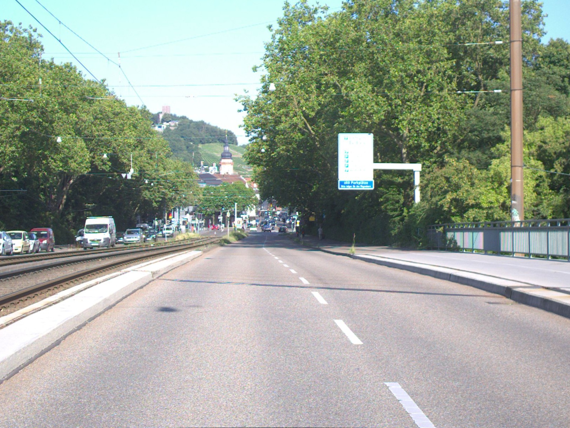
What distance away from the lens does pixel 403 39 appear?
69.8m

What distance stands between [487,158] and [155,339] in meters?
47.9

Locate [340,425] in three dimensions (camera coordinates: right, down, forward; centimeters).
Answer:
(38, 144, 838)

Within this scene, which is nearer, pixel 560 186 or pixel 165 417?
pixel 165 417

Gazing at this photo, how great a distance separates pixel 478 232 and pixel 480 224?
12.5 feet

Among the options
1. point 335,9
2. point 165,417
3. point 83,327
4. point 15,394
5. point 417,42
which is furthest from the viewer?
point 335,9

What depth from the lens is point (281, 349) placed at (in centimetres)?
1281

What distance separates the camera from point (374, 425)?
8.37 meters

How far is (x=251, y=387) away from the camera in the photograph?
1001cm

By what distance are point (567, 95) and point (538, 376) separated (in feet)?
167

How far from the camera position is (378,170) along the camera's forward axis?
67953mm

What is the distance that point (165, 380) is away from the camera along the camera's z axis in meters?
10.4

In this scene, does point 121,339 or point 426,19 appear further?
point 426,19

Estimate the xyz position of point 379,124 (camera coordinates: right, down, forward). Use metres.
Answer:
(5.90, -5.55, 76.37)

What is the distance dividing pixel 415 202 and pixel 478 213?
59.6ft

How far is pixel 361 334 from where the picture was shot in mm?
14449

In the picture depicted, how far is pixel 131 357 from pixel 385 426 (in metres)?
4.25

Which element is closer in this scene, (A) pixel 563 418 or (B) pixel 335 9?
(A) pixel 563 418

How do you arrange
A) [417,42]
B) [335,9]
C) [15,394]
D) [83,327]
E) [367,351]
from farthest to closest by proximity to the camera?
[335,9], [417,42], [83,327], [367,351], [15,394]

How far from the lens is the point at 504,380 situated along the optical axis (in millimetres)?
10717

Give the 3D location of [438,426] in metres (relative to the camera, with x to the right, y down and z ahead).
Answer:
(1.04, 1.43, 8.30)

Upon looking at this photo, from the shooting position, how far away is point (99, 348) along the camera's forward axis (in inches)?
496

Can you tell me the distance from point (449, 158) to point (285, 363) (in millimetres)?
57982
